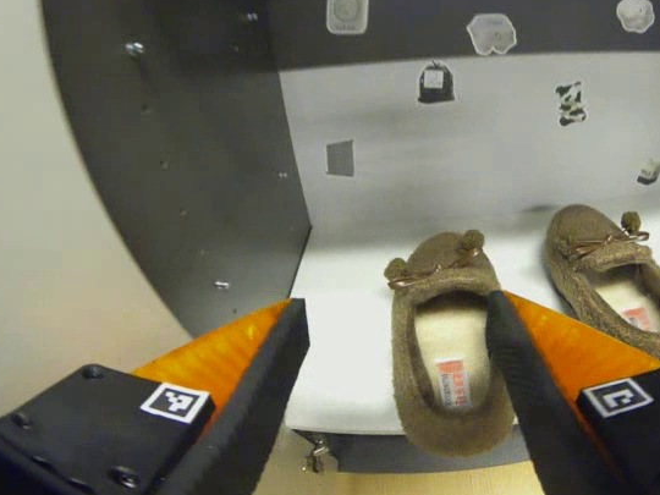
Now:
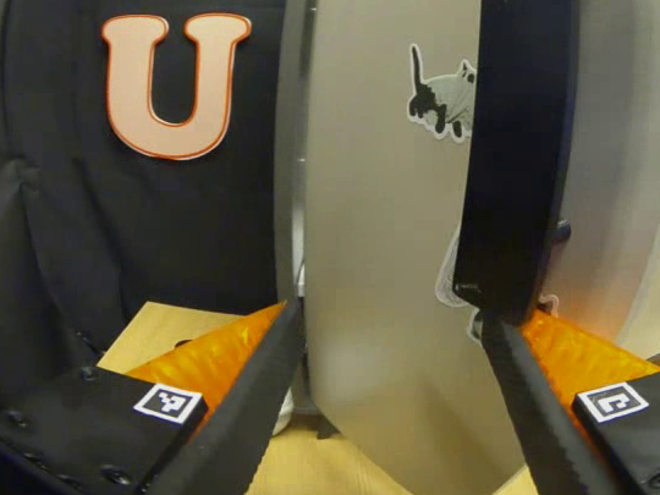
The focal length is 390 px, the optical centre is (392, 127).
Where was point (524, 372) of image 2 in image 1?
on the gripper
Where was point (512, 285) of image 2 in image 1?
moved
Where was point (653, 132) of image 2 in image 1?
moved
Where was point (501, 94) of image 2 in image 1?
moved
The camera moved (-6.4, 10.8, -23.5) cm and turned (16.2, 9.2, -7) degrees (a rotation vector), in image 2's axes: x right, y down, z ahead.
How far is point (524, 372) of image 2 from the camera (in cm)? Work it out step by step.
In image 1: it moves with the camera, so can't triangulate
Estimated depth: about 8.6 cm
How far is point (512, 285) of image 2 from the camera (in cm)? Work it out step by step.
In image 1: it moved, so can't triangulate
Estimated depth: about 11.1 cm
